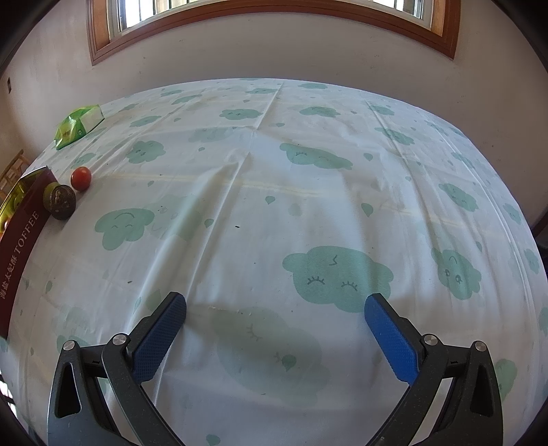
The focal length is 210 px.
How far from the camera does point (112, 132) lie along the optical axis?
277 millimetres

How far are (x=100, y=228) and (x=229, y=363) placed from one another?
0.161 meters

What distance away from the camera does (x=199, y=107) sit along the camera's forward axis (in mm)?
296

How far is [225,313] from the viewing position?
0.109 m

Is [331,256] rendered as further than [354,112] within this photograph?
No

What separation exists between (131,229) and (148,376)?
12.3 cm

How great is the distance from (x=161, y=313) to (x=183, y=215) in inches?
3.38

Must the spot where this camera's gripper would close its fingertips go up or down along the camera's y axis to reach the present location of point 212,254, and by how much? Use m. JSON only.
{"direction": "up", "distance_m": 0.023}

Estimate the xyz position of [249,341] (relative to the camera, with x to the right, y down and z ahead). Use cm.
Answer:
(-1.4, 5.7, 10.0)

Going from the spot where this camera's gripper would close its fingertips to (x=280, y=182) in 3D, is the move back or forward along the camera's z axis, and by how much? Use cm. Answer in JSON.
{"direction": "forward", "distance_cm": 4.4}

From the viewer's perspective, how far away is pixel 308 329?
105 mm

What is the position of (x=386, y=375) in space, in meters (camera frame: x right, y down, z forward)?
(0.062, 0.079, 0.085)

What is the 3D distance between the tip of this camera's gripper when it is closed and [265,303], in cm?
1.7

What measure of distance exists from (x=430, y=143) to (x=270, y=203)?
1.003 feet

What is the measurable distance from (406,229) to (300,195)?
9.1cm

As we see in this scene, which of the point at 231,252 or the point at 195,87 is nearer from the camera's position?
the point at 231,252

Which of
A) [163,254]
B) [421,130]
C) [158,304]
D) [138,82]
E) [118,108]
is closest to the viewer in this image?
[158,304]

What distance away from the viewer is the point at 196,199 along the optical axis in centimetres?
16.1

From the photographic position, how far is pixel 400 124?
0.937 ft

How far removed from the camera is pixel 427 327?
0.326 ft

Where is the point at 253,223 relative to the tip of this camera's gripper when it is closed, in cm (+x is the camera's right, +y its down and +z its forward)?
(-1.6, -4.3, 1.8)

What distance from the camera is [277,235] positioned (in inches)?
5.56

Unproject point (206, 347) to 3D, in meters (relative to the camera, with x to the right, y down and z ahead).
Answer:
(-0.037, 0.061, 0.097)

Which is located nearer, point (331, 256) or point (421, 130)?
point (331, 256)

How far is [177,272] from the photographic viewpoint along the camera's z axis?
0.402ft

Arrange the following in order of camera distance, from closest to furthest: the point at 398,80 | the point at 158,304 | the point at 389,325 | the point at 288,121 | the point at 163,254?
the point at 389,325, the point at 158,304, the point at 163,254, the point at 288,121, the point at 398,80

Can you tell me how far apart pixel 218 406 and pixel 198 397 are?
11 millimetres
